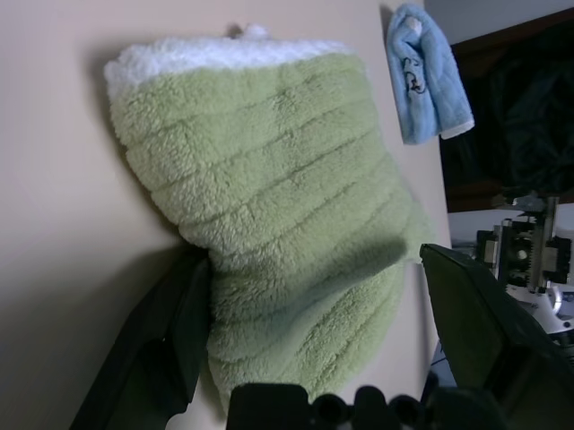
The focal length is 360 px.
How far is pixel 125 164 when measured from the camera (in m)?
0.099

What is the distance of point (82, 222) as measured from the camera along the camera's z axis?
0.087m

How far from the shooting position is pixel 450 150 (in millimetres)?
1008

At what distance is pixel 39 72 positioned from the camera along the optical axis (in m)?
0.081

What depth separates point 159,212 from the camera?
4.26 inches

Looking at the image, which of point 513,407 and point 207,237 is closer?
point 513,407

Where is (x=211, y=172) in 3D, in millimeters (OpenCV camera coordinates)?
(-21, -13, 97)

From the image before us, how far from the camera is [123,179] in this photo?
0.098m

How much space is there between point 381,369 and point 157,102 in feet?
0.867

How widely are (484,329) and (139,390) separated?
0.247ft

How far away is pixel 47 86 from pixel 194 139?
35 mm

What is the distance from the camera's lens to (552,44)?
0.876m

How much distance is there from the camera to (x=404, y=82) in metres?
0.403

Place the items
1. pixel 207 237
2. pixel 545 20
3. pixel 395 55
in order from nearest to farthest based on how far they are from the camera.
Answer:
pixel 207 237, pixel 395 55, pixel 545 20

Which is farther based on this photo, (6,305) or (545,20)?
(545,20)

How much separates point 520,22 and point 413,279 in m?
1.565

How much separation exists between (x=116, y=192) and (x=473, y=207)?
1694 mm

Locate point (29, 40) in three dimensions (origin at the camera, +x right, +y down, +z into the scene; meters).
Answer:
(-0.059, -0.041, 0.080)

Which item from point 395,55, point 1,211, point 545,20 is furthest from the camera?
point 545,20

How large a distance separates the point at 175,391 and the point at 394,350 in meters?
0.273

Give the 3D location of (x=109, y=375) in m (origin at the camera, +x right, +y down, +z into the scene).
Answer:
(-0.032, 0.028, 0.064)

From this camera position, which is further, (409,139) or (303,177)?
(409,139)

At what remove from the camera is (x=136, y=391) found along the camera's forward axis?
0.068 m
